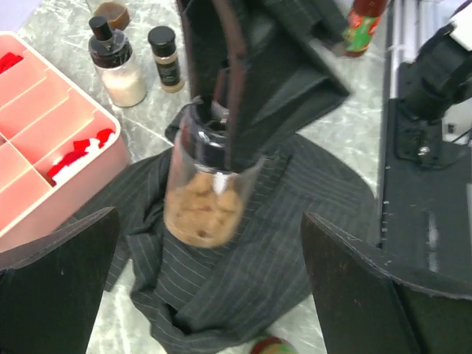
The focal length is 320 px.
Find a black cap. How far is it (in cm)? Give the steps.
Pixel: (161, 37)
Endpoints: (160, 26), (162, 56)
Span in pixels = sqrt((162 - 160)**2 + (56 - 26)**2) = 30 px
Real span ~ 4.4 cm
Distance from the camera = focal length * real span / span in pixels = 320 * 4.4 / 30 = 46.9 cm
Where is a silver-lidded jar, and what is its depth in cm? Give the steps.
Pixel: (208, 196)
Endpoints: (171, 166), (252, 188)
Span in pixels = sqrt((252 - 171)**2 + (188 - 166)**2) = 84 px
Real span ~ 5.9 cm
Distance from the camera = focal length * real span / span in pixels = 320 * 5.9 / 84 = 22.5 cm
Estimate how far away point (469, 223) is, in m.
0.434
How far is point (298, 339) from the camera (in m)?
0.380
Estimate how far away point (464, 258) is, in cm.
41.4
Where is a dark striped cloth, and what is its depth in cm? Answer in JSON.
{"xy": [208, 300], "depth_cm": 35.1}
